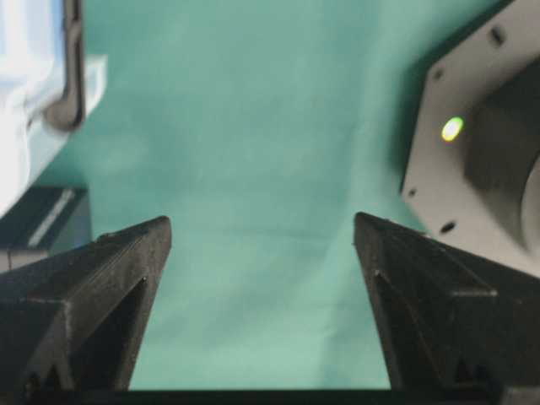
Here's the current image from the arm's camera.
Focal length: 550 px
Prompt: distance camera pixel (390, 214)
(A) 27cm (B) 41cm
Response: B

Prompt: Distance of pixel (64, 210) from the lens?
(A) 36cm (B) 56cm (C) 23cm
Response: A

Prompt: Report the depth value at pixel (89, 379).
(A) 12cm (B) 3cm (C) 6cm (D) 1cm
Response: A

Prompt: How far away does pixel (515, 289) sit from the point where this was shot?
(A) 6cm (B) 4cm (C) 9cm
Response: C

